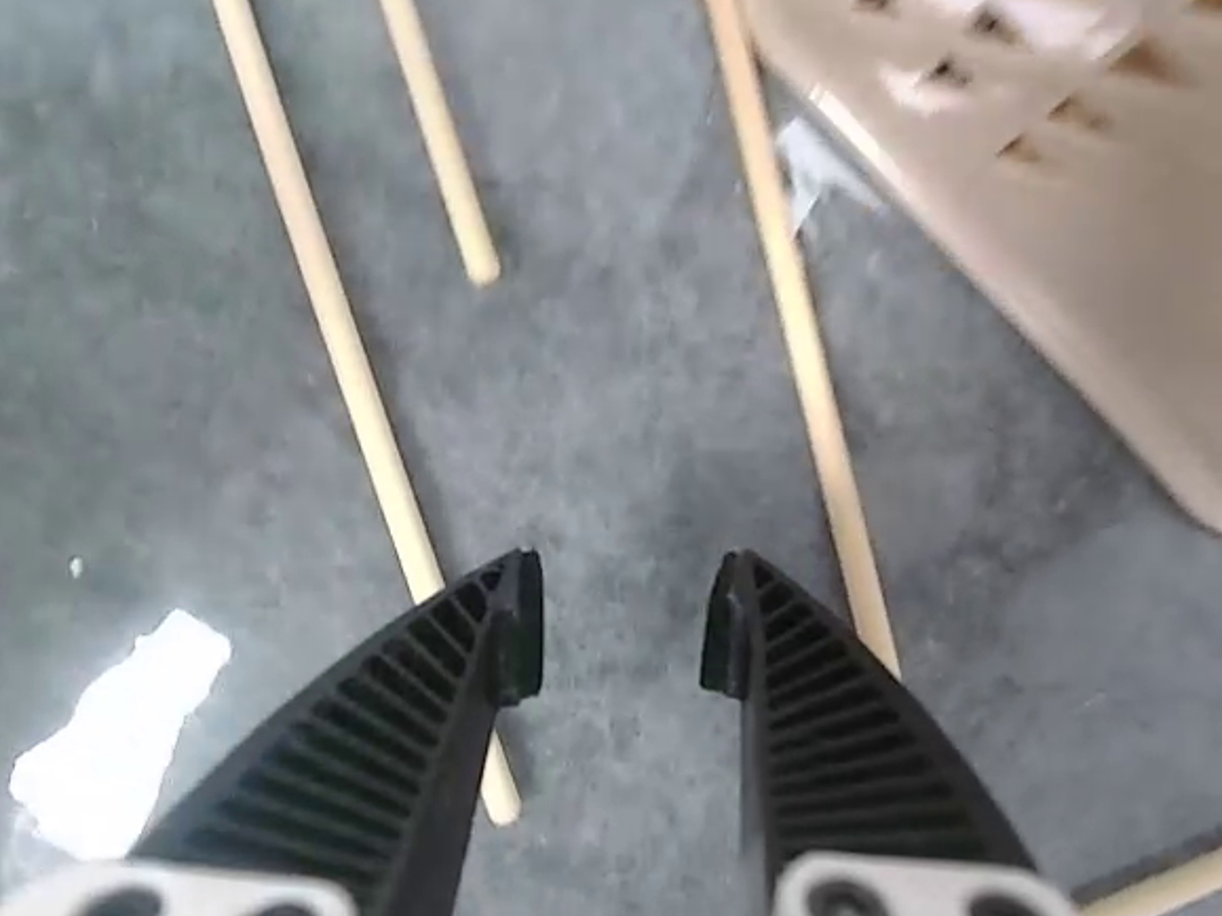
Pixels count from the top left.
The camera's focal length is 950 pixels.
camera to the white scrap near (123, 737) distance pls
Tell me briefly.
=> Measured from the camera, the white scrap near (123, 737) is 17 cm away.
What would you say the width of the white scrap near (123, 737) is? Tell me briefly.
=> For the white scrap near (123, 737), the width is 2 cm.
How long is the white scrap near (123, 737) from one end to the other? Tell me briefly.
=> The object referred to as the white scrap near (123, 737) is roughly 5 cm long.
